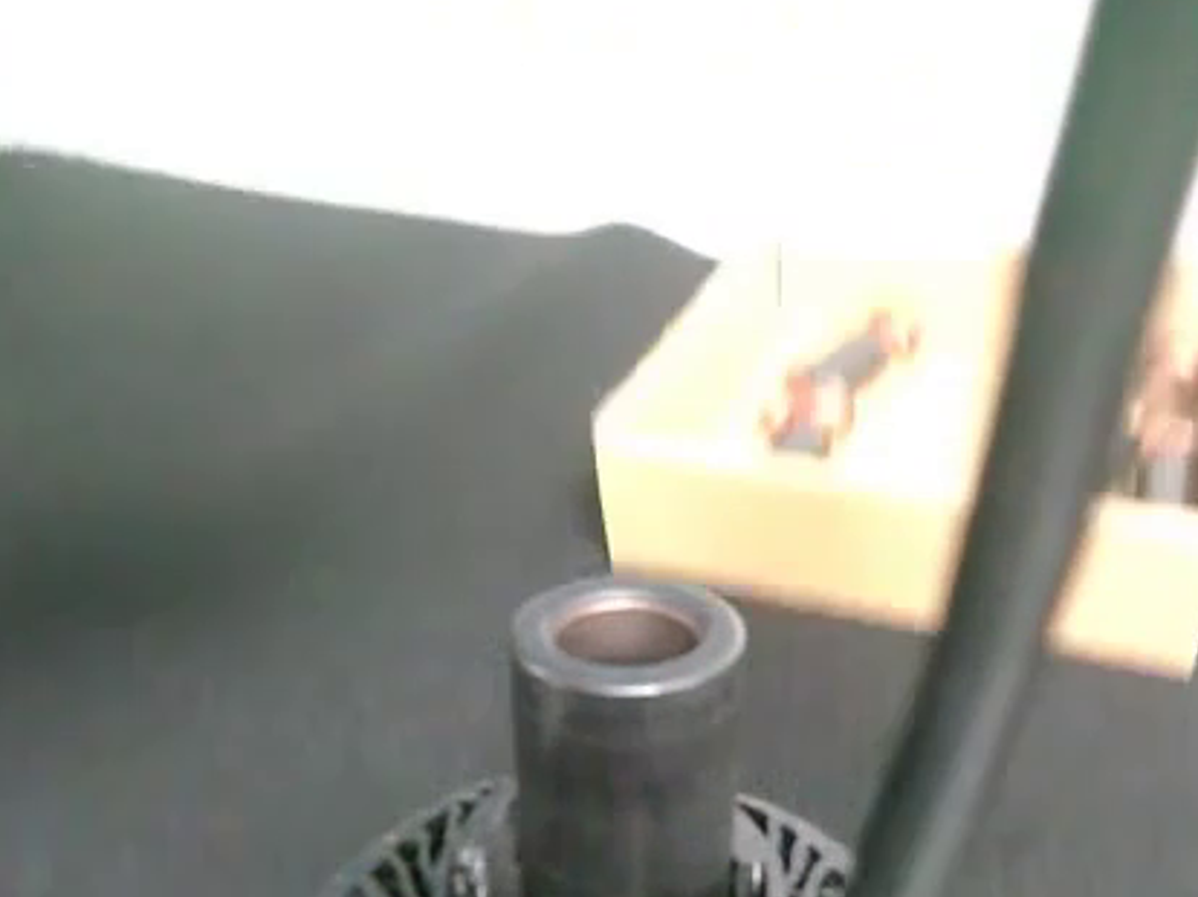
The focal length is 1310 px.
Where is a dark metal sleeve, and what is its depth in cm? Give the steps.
Position in the image: (638, 745)
Edge pixels: (519, 804), (730, 804)
Size in pixels = 730 - 519 = 211 px
True size: about 1.8 cm
Distance from the camera = focal length * true size / size in pixels = 1310 * 1.8 / 211 = 11.2 cm
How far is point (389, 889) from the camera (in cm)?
11.2
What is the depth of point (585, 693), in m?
0.105
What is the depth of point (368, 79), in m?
0.550
